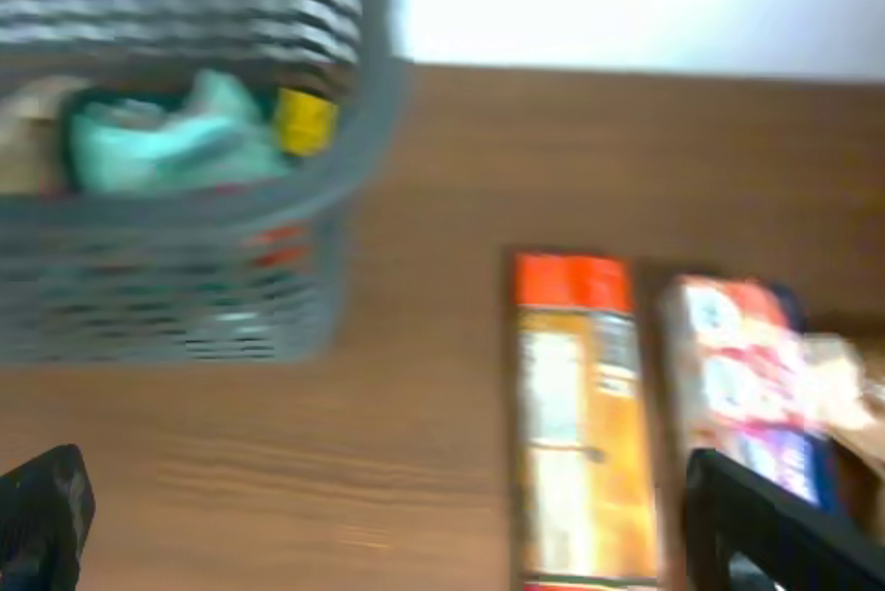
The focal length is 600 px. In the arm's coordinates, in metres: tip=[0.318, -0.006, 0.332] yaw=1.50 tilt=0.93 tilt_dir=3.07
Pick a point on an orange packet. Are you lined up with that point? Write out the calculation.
Orange packet: pixel (586, 409)
Going straight down, the gripper lands at: (389, 558)
Gap right in the picture ≈ 0.135 m
Gap up in the picture ≈ 0.091 m
Picture right, in the arm's axes = (cos(yaw), sin(yaw)) = (cos(1.50), sin(1.50)) = (0.071, 0.997)
Picture up, in the arm's axes = (-sin(yaw), cos(yaw)) = (-0.997, 0.071)
Move = gap right × picture right + gap up × picture up = 0.135 × (0.071, 0.997) + 0.091 × (-0.997, 0.071) = (-0.081, 0.141) m
Target = tip + move = (0.318, -0.006) + (-0.081, 0.141) = (0.237, 0.135) m
Length of the move = √((-0.081)² + 0.141²) = 0.163 m
Lined up (within 0.02 m)? 0.163 ≥ 0.02, so no
